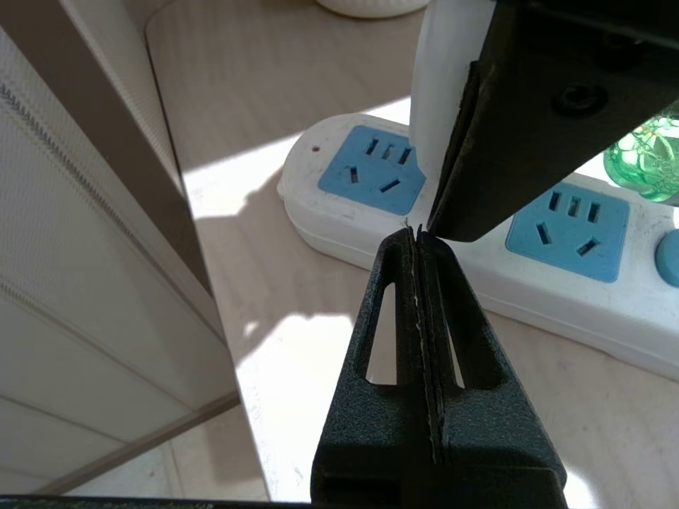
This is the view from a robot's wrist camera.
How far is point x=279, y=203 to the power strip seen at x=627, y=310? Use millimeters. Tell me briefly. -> The estimated distance from the power strip seen at x=627, y=310 to point x=279, y=203 is 143mm.
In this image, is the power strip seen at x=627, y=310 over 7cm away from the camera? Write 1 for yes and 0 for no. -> 1
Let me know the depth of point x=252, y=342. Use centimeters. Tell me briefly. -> The camera is separated from point x=252, y=342 by 17.9cm.
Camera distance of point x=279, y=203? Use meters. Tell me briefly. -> The depth of point x=279, y=203 is 0.211m.
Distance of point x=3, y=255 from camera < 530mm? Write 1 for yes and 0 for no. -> 1
